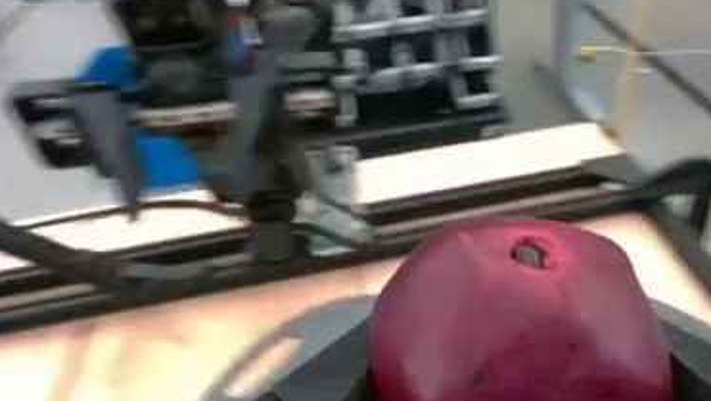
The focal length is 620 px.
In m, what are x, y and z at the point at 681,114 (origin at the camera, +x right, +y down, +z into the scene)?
(1.315, -0.352, 2.352)

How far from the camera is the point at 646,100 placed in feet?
8.124

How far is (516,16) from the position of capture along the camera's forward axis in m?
3.269

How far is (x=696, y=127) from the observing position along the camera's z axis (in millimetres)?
2258

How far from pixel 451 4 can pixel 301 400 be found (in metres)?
2.146

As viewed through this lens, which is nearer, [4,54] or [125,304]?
[125,304]

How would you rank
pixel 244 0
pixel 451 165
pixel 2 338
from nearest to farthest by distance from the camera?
pixel 244 0, pixel 2 338, pixel 451 165

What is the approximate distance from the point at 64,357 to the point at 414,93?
5.807 ft

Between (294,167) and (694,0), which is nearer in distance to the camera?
(294,167)

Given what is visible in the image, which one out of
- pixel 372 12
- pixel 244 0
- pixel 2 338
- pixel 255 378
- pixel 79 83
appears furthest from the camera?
pixel 372 12

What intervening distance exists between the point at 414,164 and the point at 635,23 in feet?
9.401

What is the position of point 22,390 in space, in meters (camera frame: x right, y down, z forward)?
(-0.270, 0.157, 0.542)

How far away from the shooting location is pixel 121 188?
35.5 centimetres

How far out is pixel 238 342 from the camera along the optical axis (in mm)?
545

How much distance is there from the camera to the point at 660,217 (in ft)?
1.899

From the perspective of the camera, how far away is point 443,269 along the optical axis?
0.079 meters

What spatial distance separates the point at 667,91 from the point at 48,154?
2639 millimetres

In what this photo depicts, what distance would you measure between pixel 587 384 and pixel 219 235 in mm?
597

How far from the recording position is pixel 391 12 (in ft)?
6.773

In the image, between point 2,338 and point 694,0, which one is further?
point 694,0

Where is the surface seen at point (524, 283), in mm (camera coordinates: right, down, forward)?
(21, 10, 73)

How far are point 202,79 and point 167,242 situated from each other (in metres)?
0.293

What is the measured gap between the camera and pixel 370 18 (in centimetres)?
207.6
